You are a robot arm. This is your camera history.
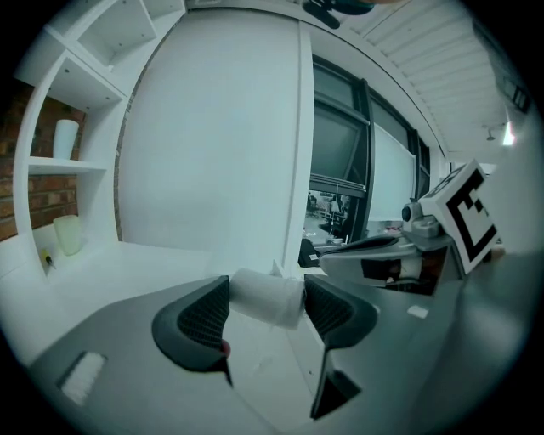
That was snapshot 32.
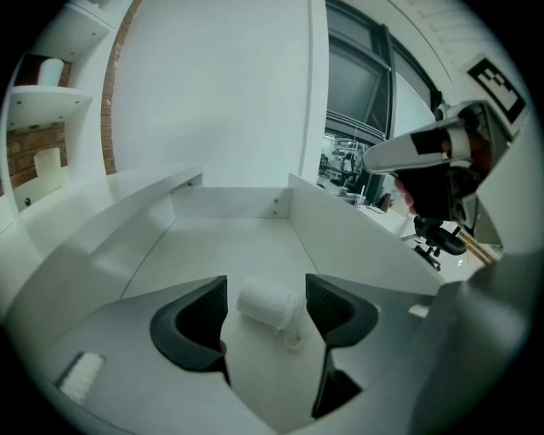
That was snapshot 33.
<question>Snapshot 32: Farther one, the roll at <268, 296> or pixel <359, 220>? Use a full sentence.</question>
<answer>Of the roll at <268, 296> and pixel <359, 220>, the more distant from the viewpoint is pixel <359, 220>.</answer>
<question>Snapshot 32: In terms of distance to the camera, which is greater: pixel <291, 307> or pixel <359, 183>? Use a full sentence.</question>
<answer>Comparing pixel <359, 183> and pixel <291, 307>, the more distant object is pixel <359, 183>.</answer>
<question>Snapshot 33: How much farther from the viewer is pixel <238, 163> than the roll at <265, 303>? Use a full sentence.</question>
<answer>The depth gap between the roll at <265, 303> and the farther pixel <238, 163> is 0.482 meters.</answer>
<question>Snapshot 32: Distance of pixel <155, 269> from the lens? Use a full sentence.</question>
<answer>Pixel <155, 269> appears at a camera distance of 0.224 meters.</answer>
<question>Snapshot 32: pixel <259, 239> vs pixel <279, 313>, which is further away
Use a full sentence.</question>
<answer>Of the two, pixel <259, 239> and pixel <279, 313>, the farther is pixel <259, 239>.</answer>
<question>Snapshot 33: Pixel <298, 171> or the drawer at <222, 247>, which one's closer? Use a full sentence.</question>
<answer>Comparing the drawer at <222, 247> with pixel <298, 171>, the nearer to the camera is the drawer at <222, 247>.</answer>
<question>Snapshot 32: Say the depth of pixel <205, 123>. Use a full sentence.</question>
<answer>By my estimate, pixel <205, 123> is 0.544 meters from the camera.</answer>
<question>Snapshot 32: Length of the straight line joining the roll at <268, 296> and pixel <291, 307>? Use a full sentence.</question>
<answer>The roll at <268, 296> and pixel <291, 307> are 0.018 meters apart.</answer>
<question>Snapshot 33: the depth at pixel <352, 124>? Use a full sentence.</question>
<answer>Pixel <352, 124> is at a depth of 0.791 meters.</answer>
